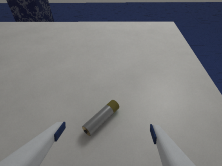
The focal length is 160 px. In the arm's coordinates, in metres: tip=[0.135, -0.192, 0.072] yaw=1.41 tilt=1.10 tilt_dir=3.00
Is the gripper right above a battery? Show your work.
Battery: at (100, 117)
Spot straight below the gripper: (109, 144)
Gap right in the image ≈ -0.011 m
Gap up in the image ≈ 0.025 m
Image right, in the arm's axes = (cos(yaw), sin(yaw)) = (cos(1.41), sin(1.41)) = (0.160, 0.987)
Image up, in the arm's axes = (-sin(yaw), cos(yaw)) = (-0.987, 0.160)
Move = gap right × image right + gap up × image up = -0.011 × (0.160, 0.987) + 0.025 × (-0.987, 0.160) = (-0.026, -0.007) m
New position = tip + move = (0.135, -0.192) + (-0.026, -0.007) = (0.109, -0.199) m
Length of the move = √((-0.026)² + (-0.007)²) = 0.027 m
Lined up (within 0.02 m)? 0.027 ≥ 0.02, so no
